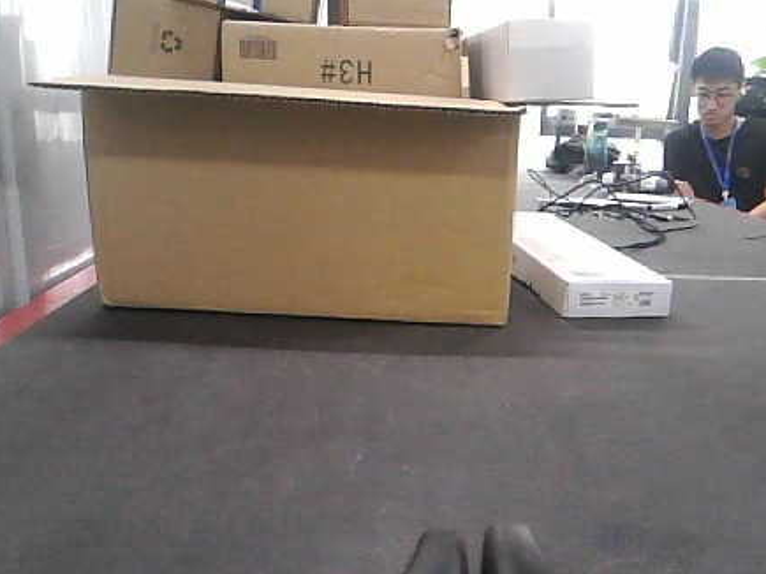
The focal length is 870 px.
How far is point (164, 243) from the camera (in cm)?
94.3
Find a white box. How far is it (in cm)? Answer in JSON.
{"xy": [523, 58], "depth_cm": 83.9}
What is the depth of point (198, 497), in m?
0.553
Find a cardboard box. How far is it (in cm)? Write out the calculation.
Location: (242, 196)
Endpoints: (88, 189), (511, 214)
Apparent size = sqrt((511 - 88)^2 + (214 - 189)^2) = 424 px
True size ≈ 44.6 cm
Depth = focal length * true size / apparent size = 870 * 44.6 / 424 = 91.5 cm
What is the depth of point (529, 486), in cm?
59.5
